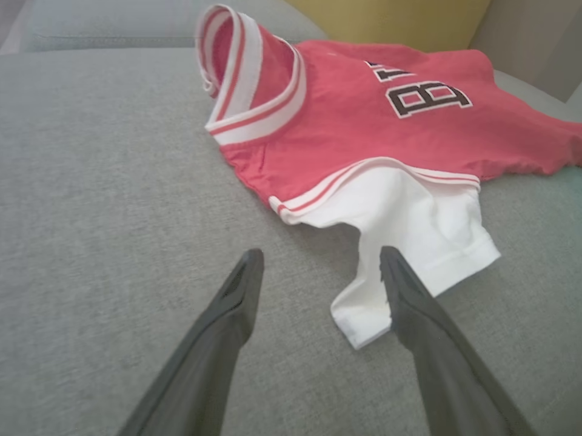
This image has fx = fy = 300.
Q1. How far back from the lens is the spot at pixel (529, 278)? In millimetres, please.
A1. 175

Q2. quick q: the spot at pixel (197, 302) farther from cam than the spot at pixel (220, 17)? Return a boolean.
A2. false

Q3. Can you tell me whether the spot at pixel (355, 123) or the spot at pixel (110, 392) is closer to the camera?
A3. spot at pixel (110, 392)

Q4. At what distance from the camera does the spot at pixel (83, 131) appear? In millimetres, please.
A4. 202

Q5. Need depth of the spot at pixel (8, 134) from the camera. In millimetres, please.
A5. 194

